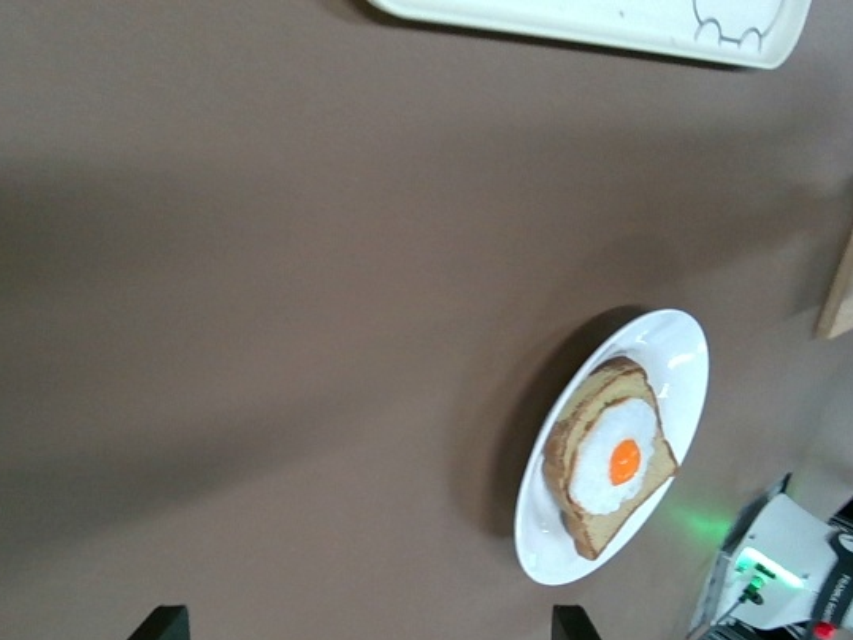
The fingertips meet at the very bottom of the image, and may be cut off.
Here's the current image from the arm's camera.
Can you tell how far the plate at x=665, y=339 is from the camera? Roughly is fine.
Answer:
about 444 mm
Looking at the image, how far left or right of the fingertips is the plate at x=665, y=339? Roughly is fine.
Answer:
194 mm to the right
For the hand to aim right at the plate at x=665, y=339, up or down according to its camera?
Answer:
up
